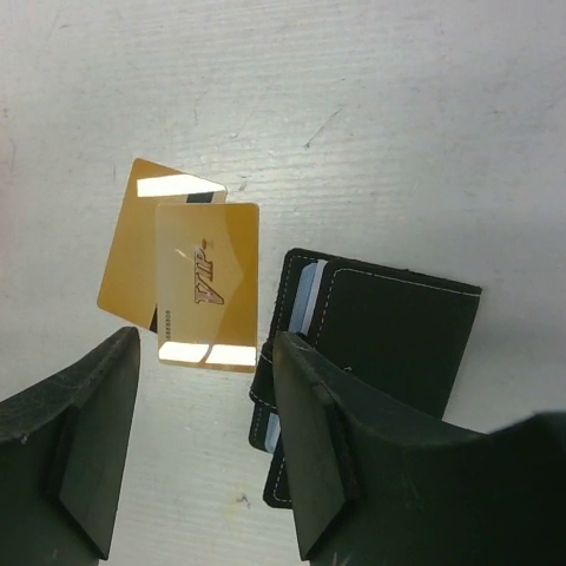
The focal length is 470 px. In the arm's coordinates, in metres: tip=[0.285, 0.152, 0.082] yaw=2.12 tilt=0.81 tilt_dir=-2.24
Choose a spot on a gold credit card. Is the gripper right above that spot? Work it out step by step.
Gold credit card: at (208, 242)
Spot straight below the gripper: (266, 301)
Gap right in the picture ≈ -0.029 m
Gap up in the picture ≈ 0.029 m
Picture right, in the arm's axes = (cos(yaw), sin(yaw)) = (cos(2.12), sin(2.12)) = (-0.522, 0.853)
Picture up, in the arm's axes = (-sin(yaw), cos(yaw)) = (-0.853, -0.522)
Move = gap right × picture right + gap up × picture up = -0.029 × (-0.522, 0.853) + 0.029 × (-0.853, -0.522) = (-0.010, -0.040) m
New position = tip + move = (0.285, 0.152) + (-0.010, -0.040) = (0.275, 0.112) m
Distance to move = √((-0.010)² + (-0.040)²) = 0.041 m
Lined up (within 0.02 m)? 0.041 ≥ 0.02, so no
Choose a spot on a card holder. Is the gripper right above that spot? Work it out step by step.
Card holder: at (394, 327)
Spot straight below the gripper: (266, 301)
Gap right in the picture ≈ 0.059 m
Gap up in the picture ≈ -0.002 m
Picture right, in the arm's axes = (cos(yaw), sin(yaw)) = (cos(2.12), sin(2.12)) = (-0.522, 0.853)
Picture up, in the arm's axes = (-sin(yaw), cos(yaw)) = (-0.853, -0.522)
Move = gap right × picture right + gap up × picture up = 0.059 × (-0.522, 0.853) + (-0.002) × (-0.853, -0.522) = (-0.029, 0.051) m
New position = tip + move = (0.285, 0.152) + (-0.029, 0.051) = (0.256, 0.203) m
Distance to move = √((-0.029)² + 0.051²) = 0.059 m
Lined up (within 0.02 m)? 0.059 ≥ 0.02, so no
